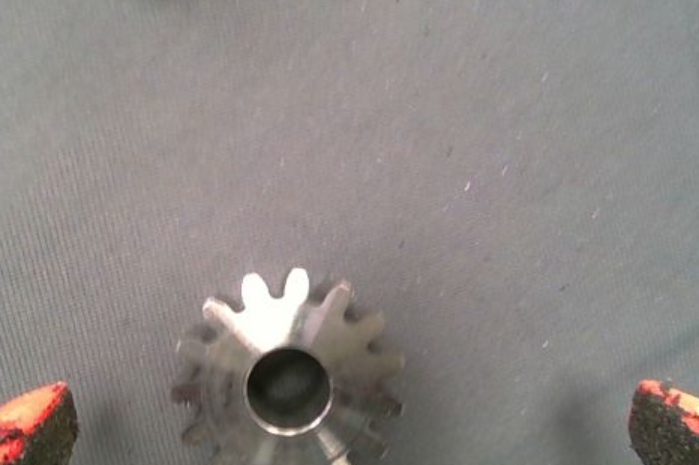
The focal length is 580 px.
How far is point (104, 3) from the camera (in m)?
0.118
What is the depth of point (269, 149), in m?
0.121
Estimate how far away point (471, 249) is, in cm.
12.5
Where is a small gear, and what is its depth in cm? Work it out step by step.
Pixel: (287, 372)
Opposite edges: (184, 379), (386, 392)
Apparent span = √((386 − 184)² + (392 − 379)²) = 202 px
True span ≈ 3.6 cm
Depth = focal length × true span / apparent span = 580 × 3.6 / 202 = 10.3 cm
